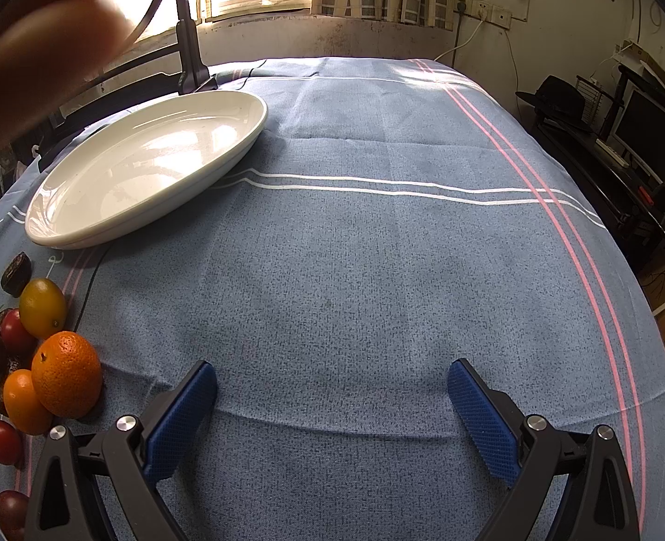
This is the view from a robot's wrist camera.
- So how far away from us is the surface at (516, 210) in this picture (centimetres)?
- 16.5 cm
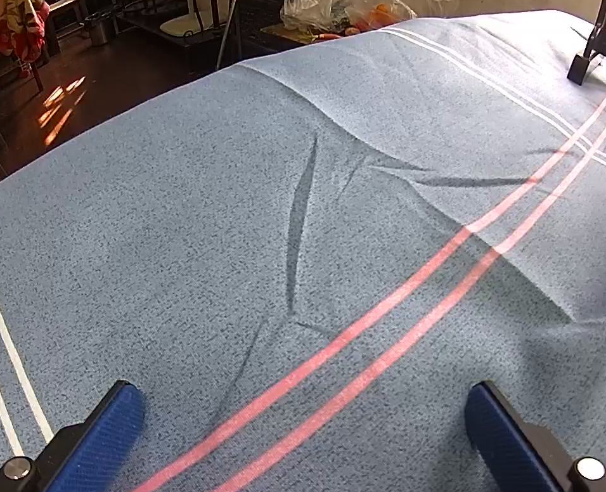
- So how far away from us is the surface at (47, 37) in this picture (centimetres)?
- 243.1 cm
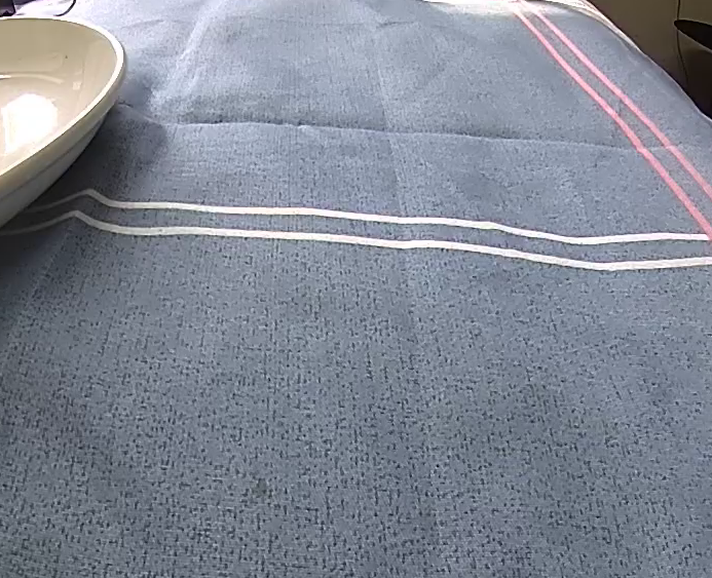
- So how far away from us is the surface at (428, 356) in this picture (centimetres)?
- 15.7 cm
